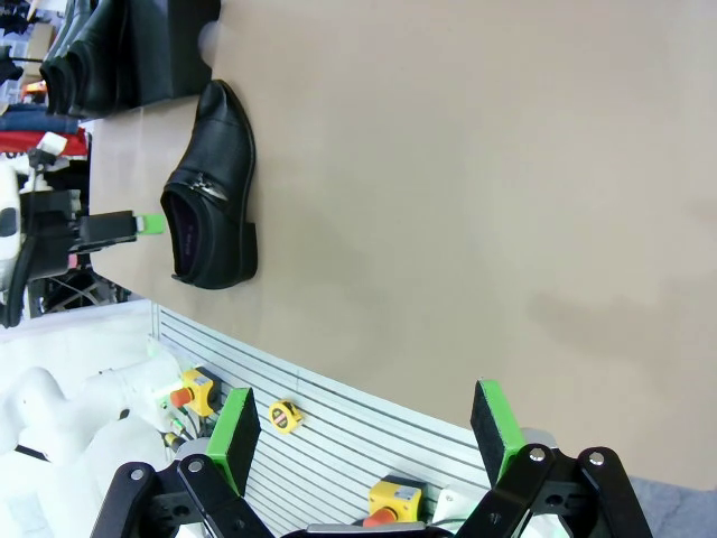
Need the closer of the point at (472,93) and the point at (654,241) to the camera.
The point at (654,241).
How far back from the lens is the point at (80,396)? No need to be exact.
69 cm.
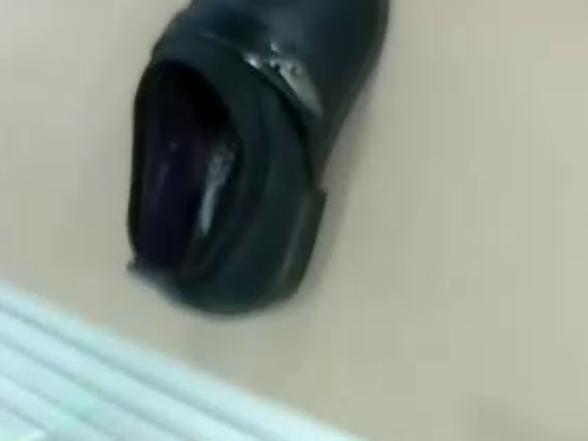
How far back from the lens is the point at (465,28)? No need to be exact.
38 cm.
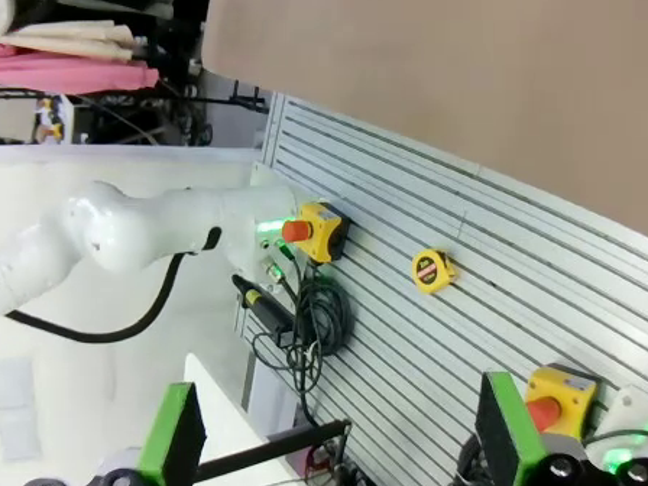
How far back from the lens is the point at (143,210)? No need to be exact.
79 cm.
